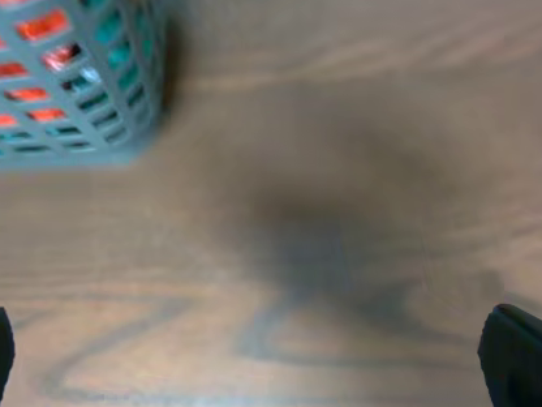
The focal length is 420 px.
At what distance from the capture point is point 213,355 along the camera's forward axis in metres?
0.287

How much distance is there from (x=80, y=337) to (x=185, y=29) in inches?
11.40

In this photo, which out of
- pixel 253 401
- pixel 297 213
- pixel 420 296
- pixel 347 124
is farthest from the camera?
pixel 347 124

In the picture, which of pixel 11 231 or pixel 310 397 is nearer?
pixel 310 397

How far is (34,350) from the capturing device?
0.290 m

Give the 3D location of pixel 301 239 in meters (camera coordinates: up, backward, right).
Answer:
(-0.026, -0.316, 0.022)

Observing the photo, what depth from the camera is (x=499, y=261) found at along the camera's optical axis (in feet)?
1.002

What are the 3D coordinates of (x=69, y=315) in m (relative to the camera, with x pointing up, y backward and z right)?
(-0.080, -0.299, -0.145)

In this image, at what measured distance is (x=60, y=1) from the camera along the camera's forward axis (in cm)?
18.0

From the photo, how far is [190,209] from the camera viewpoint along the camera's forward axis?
32.8 centimetres

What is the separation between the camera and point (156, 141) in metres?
0.352

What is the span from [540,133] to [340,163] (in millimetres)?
161

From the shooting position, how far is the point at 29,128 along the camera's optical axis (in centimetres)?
26.2

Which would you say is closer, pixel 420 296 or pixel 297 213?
pixel 420 296

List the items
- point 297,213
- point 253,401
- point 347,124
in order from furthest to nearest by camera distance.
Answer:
1. point 347,124
2. point 297,213
3. point 253,401

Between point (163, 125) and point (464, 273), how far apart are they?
261 mm

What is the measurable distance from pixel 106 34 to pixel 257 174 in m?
0.156

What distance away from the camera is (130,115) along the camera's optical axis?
0.938ft

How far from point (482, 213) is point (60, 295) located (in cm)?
31.7

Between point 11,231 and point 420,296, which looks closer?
point 420,296

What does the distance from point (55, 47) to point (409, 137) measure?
264 millimetres

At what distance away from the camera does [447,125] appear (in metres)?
0.350

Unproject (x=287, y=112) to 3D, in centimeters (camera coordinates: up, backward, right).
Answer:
(7.7, -36.0, 1.4)
